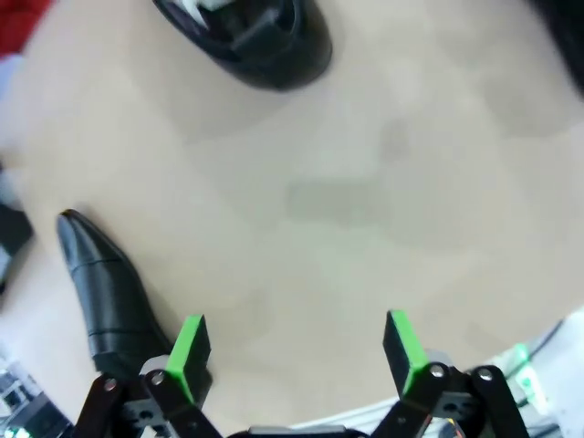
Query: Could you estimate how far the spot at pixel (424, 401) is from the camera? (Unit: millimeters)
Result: Estimated at 79 mm.
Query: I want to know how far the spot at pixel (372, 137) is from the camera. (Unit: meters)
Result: Roughly 0.235 m.
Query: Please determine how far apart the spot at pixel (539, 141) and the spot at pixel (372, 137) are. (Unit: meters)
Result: Somewhere around 0.138 m.
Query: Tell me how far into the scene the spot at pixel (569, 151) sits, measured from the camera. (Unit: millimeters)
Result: The spot at pixel (569, 151) sits about 195 mm away.
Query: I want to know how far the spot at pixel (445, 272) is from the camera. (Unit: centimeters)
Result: Approximately 25.6 cm.
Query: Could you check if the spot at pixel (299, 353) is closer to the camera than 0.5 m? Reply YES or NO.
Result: YES
